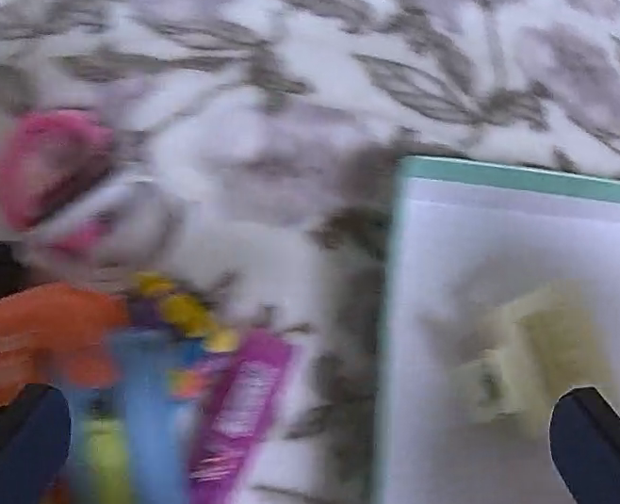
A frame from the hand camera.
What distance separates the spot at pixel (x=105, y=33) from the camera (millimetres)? About 255 millimetres.
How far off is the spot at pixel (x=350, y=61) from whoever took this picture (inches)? About 10.3 inches from the camera.
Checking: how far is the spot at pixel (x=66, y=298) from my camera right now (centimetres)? The spot at pixel (x=66, y=298) sits about 15.1 centimetres away.
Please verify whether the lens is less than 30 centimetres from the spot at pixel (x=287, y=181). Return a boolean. true
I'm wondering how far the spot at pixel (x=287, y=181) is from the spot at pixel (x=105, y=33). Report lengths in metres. About 0.121 metres, straight-line.
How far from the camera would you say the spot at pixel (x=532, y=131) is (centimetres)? It's about 25.6 centimetres away.
